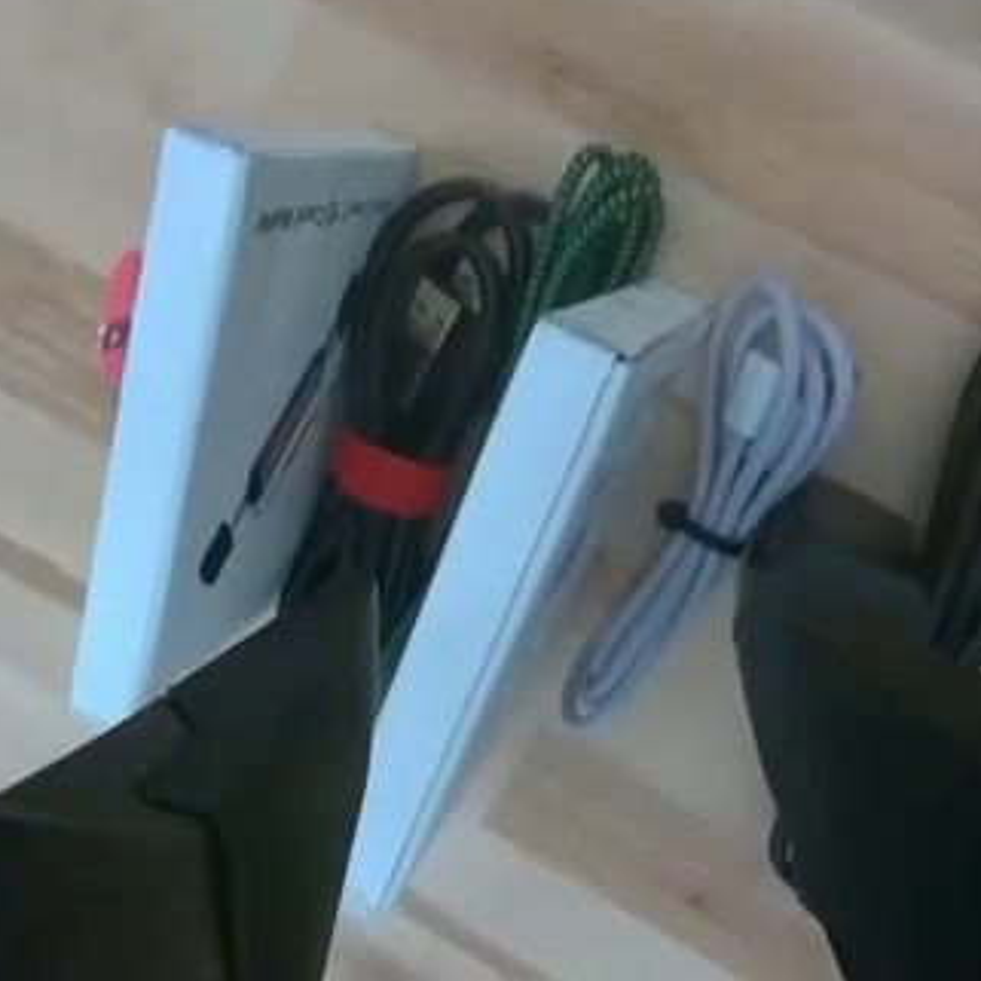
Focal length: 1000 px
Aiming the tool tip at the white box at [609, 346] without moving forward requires 1.0 centimetres right and 1.7 centimetres up.
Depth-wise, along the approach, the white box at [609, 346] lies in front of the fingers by 4.7 centimetres.
